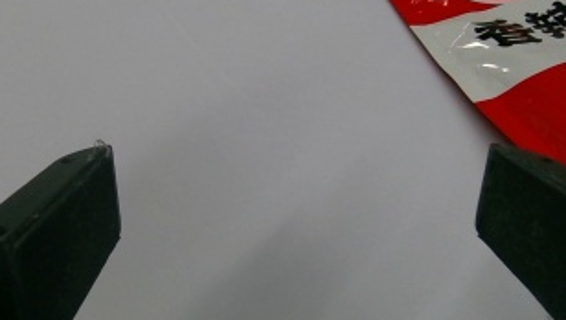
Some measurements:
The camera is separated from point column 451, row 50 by 0.19 metres.
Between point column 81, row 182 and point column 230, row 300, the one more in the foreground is point column 81, row 182.
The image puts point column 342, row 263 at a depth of 0.14 metres.
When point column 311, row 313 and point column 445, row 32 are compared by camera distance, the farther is point column 445, row 32.
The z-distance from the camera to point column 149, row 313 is 0.14 metres.
